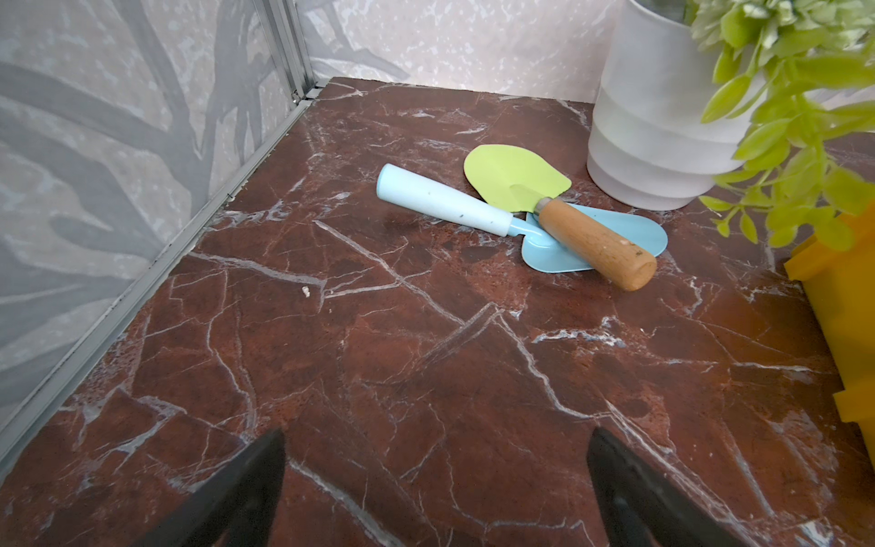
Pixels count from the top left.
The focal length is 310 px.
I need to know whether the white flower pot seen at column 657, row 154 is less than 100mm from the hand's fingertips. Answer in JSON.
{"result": false}

